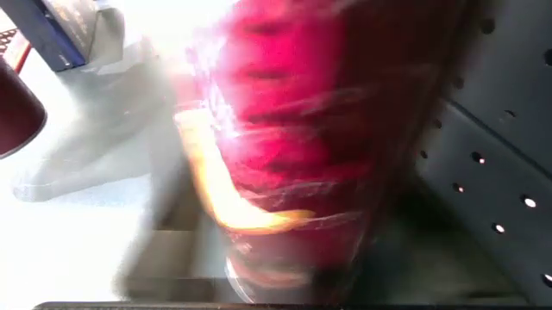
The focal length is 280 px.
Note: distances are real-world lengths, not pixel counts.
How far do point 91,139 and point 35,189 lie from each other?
5.1 cm

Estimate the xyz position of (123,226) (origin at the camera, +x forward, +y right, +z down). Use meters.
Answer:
(0.173, -0.093, 0.044)

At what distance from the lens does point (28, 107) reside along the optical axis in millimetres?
182

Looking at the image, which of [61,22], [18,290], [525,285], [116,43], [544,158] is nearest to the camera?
[544,158]

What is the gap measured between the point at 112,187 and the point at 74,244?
41mm

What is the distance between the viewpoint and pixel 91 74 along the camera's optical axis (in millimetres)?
284

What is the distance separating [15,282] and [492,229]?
254 millimetres

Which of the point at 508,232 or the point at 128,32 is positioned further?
the point at 128,32

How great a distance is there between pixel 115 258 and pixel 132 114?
12.6 centimetres

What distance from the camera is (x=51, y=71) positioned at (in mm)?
296

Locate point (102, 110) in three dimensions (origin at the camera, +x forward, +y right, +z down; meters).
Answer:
(0.246, -0.151, -0.039)

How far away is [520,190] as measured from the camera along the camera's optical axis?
115 millimetres

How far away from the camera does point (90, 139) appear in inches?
8.87

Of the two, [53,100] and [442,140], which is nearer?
[442,140]

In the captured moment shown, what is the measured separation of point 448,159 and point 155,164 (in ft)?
0.606

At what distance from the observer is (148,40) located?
31.5cm

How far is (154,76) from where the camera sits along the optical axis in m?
0.271

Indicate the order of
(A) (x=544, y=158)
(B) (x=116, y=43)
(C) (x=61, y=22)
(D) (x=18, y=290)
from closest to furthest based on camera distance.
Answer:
(A) (x=544, y=158), (D) (x=18, y=290), (C) (x=61, y=22), (B) (x=116, y=43)

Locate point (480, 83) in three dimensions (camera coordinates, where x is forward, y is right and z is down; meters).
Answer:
(0.116, 0.086, -0.029)

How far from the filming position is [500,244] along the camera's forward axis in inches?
5.13

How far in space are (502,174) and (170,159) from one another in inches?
7.53

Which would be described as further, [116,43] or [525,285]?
[116,43]

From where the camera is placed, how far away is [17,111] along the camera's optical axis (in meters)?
0.175
